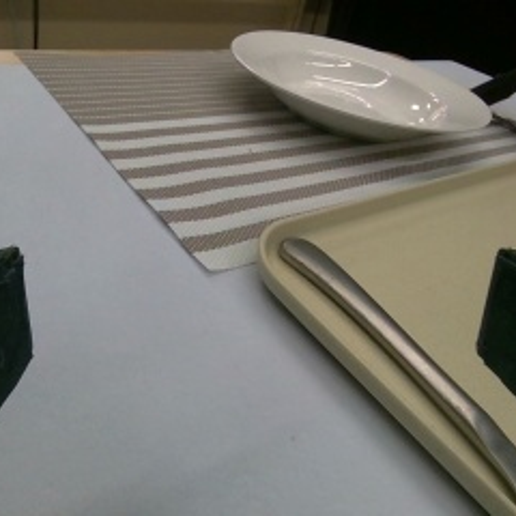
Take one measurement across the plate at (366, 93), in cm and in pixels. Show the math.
Actual span ~ 18.5 cm
Edge pixels: (237, 59), (484, 126)
Apparent span = sqrt((484 - 237)**2 + (126 - 59)**2) = 256 px
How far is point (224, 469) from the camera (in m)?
0.14
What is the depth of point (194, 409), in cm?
15.2
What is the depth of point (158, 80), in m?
0.39
